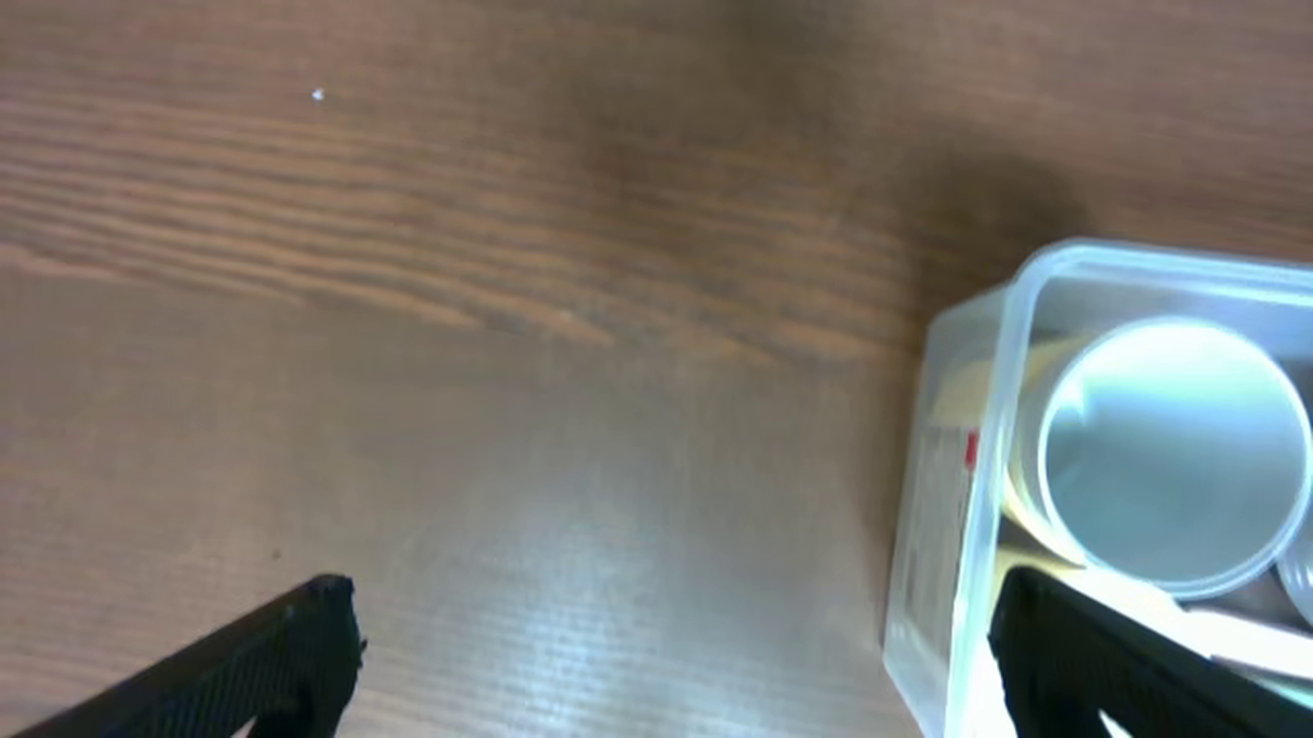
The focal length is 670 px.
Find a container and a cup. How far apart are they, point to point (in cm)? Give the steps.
Container: pixel (1092, 285), depth ≈ 20.9 cm
Cup: pixel (1160, 437), depth ≈ 22.6 cm
Offset across the image ≈ 6.0 cm
Depth offset = 22.6 - 20.9 = 1.7 cm
Straight-line distance = √(offset across the image² + depth offset²) = √(6.0² + 1.7²) = 6.2 cm
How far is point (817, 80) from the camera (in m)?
0.299
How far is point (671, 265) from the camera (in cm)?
29.8
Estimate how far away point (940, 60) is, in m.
0.299
